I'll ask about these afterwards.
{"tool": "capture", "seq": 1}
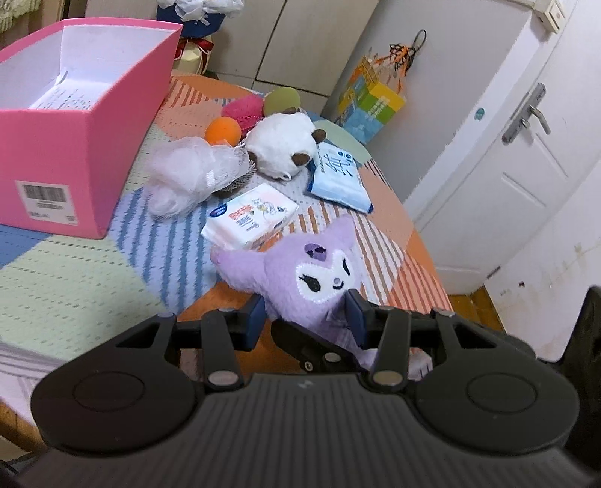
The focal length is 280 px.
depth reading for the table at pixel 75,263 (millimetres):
153
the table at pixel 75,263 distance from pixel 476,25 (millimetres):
912
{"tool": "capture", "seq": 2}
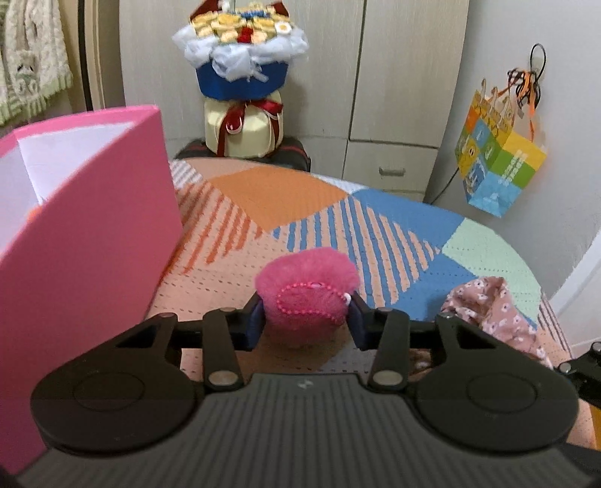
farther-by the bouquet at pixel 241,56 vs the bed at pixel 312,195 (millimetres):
110
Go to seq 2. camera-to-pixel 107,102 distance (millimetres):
761
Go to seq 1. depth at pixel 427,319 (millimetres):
95
